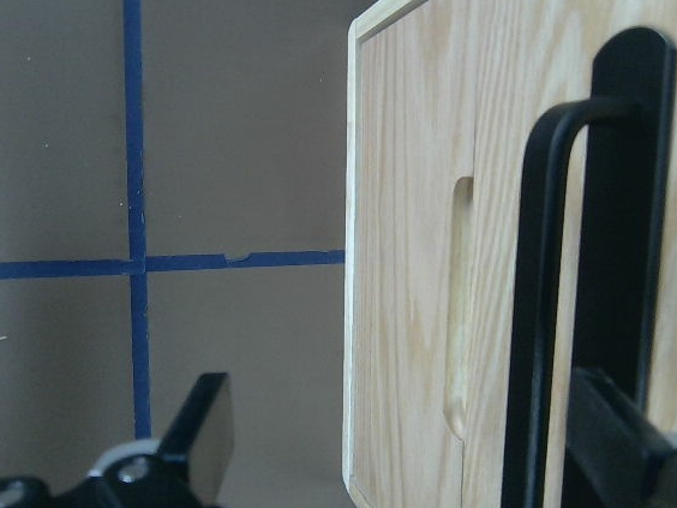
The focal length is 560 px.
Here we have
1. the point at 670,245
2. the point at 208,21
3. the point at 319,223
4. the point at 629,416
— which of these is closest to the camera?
the point at 629,416

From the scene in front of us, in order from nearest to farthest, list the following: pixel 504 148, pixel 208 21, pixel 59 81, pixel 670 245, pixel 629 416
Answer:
1. pixel 629 416
2. pixel 670 245
3. pixel 504 148
4. pixel 59 81
5. pixel 208 21

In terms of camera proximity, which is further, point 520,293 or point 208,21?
point 208,21

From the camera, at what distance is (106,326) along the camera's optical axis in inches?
13.83

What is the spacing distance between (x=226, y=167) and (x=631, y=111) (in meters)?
0.256

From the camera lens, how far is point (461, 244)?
0.262m

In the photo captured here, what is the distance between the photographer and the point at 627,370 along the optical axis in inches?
6.41

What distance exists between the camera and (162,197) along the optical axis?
35.3cm

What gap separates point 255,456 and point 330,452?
2.17 inches

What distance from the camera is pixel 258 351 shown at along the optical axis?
0.384 m

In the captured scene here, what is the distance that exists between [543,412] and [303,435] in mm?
273

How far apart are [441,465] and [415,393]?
0.039 metres

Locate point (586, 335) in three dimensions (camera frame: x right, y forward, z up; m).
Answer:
(0.079, 0.177, -0.026)

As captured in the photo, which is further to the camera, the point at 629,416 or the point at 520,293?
the point at 520,293

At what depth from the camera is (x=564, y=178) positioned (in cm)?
14.8

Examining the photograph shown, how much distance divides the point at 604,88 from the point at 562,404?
0.105m

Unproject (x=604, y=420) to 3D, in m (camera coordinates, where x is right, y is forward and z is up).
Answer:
(0.059, 0.122, -0.037)

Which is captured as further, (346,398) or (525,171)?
(346,398)

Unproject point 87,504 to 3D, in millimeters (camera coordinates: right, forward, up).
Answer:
(-44, 99, -43)

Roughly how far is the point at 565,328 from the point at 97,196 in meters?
0.276

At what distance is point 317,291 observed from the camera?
392 millimetres

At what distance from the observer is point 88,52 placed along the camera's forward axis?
330 mm

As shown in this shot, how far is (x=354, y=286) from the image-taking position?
1.251 ft
